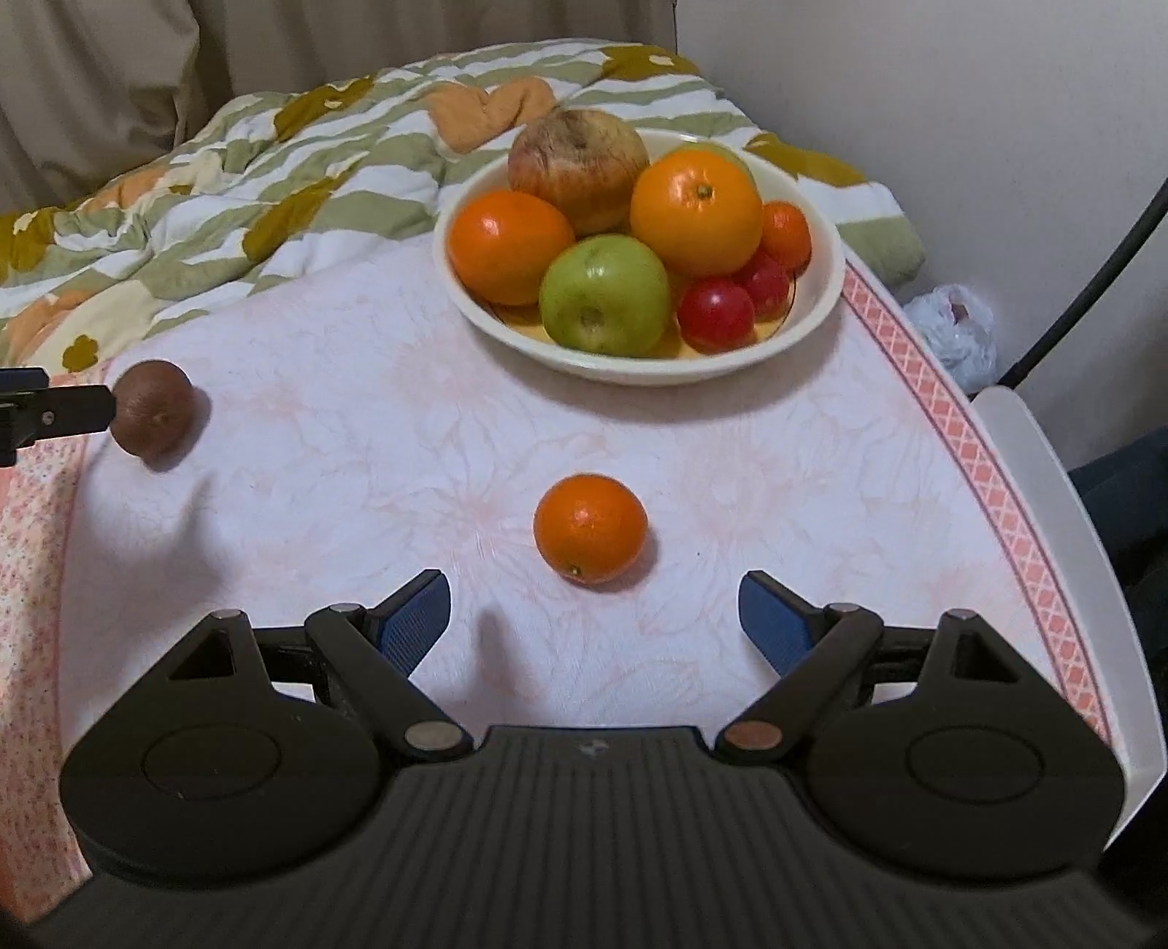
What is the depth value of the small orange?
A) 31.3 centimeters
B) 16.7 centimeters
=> B
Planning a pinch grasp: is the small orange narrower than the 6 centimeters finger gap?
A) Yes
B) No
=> A
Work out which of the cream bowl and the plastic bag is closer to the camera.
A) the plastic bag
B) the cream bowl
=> B
